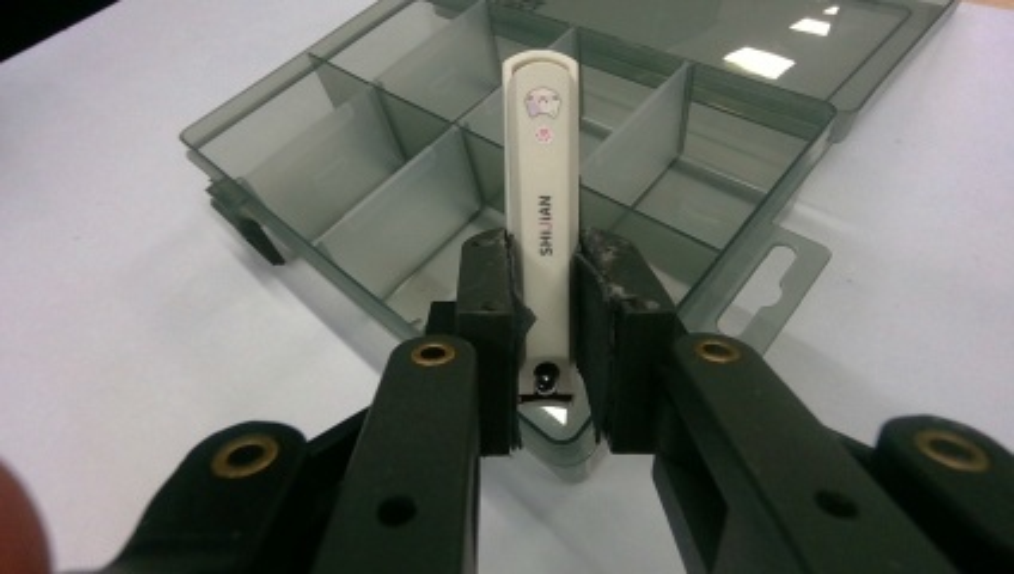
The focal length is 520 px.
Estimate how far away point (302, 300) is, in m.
0.197
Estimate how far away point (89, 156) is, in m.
0.285
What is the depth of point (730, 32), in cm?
24.3
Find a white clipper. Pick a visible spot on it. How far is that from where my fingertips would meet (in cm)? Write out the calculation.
Where the fingertips would meet: at (547, 317), depth ≈ 11.2 cm
White clipper: at (539, 70), depth ≈ 8.8 cm
Forward = object depth − fingertip depth = 8.8 − 11.2 = -2.4 cm
Right of the fingertips ≈ -0.3 cm
Down from the fingertips ≈ -4.3 cm
Distance = √(forward² + right² + down²) = √((-2.4)² + (-0.3)² + (-4.3)²) = 4.9 cm
